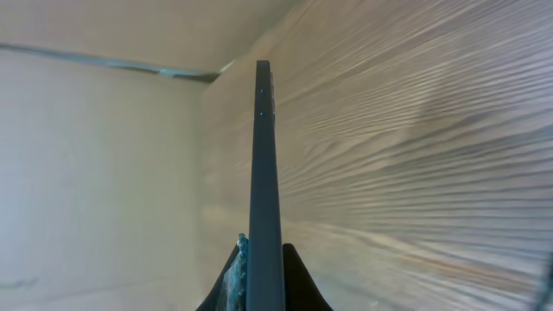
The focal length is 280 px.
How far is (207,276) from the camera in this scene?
863 millimetres

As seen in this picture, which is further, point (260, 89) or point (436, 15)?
point (436, 15)

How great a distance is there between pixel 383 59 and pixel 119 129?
78.3cm

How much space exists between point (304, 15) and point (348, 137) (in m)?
0.228

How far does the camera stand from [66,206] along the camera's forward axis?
29.66 inches

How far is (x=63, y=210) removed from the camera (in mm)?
749

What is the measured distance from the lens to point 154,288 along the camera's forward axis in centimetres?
83.9

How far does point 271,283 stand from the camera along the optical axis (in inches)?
2.53

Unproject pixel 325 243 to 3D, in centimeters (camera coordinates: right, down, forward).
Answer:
(7.5, 12.9, 40.7)

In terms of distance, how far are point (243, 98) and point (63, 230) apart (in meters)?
0.601

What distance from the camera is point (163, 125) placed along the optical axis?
0.905 m

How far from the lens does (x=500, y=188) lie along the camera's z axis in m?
0.227

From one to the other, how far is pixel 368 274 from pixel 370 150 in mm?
151

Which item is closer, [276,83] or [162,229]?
[276,83]

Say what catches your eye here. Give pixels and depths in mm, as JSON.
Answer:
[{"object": "phone", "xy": [265, 173], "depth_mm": 90}]

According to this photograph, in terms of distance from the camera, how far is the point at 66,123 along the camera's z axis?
2.533 ft

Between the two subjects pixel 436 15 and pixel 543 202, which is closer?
pixel 543 202

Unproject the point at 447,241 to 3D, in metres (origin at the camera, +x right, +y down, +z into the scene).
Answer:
(0.163, 0.082, 0.262)
